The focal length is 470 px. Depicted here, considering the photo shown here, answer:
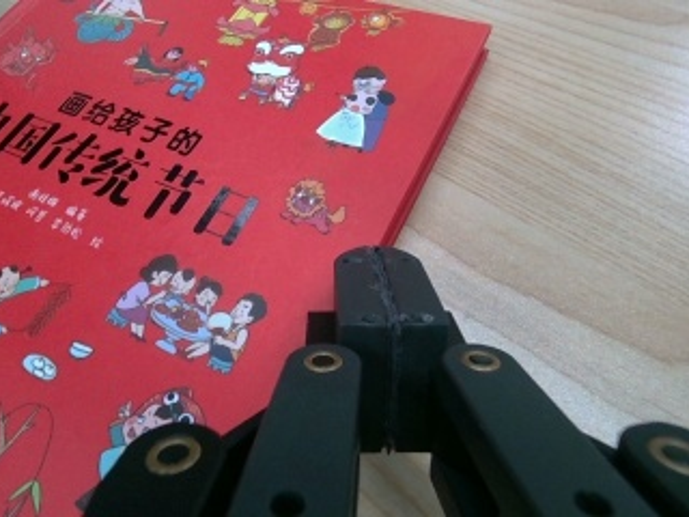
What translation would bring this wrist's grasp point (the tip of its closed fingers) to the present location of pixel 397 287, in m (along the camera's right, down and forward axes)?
(0.003, -0.001, -0.030)

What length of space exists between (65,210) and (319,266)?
8.0cm

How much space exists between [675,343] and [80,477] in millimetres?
130

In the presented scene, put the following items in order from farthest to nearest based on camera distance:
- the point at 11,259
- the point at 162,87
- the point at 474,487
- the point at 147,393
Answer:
the point at 162,87 > the point at 11,259 > the point at 147,393 > the point at 474,487

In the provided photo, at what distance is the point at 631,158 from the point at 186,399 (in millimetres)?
127

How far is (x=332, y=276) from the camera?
95 millimetres

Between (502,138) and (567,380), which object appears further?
(502,138)

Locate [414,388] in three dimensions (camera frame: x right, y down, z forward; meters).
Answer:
(0.011, 0.021, 0.074)

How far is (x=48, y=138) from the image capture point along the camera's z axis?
0.464 ft

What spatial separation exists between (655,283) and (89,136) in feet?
0.523

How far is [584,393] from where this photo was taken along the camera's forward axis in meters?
0.102

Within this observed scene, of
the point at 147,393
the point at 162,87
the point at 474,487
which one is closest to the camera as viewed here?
the point at 474,487

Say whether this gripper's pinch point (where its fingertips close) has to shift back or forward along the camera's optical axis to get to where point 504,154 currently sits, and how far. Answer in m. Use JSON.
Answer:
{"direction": "forward", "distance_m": 0.021}

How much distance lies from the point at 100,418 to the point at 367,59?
0.122 meters

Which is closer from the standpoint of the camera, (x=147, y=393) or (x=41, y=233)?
(x=147, y=393)

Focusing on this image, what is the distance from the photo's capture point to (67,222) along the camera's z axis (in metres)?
0.125

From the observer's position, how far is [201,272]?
11.5cm

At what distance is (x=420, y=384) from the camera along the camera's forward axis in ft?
0.243

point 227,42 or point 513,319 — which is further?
point 227,42

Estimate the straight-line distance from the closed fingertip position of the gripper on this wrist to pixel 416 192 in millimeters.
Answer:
31

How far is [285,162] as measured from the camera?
12.9cm

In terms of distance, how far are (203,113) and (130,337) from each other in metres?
0.070

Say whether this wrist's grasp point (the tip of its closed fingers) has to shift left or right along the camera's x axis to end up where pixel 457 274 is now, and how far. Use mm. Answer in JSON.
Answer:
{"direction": "right", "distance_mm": 22}

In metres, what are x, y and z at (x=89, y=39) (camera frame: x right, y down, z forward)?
(-0.090, -0.077, 0.162)

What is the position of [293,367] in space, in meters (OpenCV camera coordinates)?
(-0.007, 0.015, 0.067)

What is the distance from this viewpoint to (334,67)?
0.144m

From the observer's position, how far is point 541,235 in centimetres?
12.0
